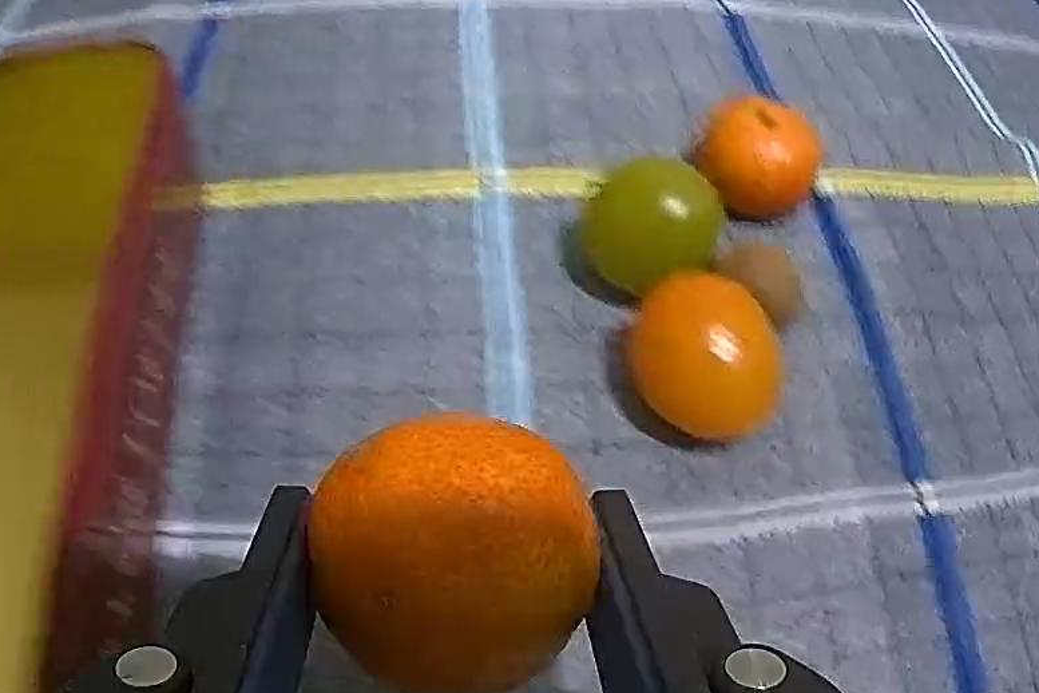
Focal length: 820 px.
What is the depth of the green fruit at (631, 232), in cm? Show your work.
Actual size ≈ 3.8 cm
Edge pixels: (580, 258), (714, 191)
Size in the image = √((714 − 580)² + (258 − 191)²) = 150 px
Distance from the camera = focal length × actual size / size in the image = 820 × 3.8 / 150 = 20.8 cm
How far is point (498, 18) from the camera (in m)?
0.30
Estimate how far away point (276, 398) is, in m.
0.20
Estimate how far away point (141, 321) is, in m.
0.17
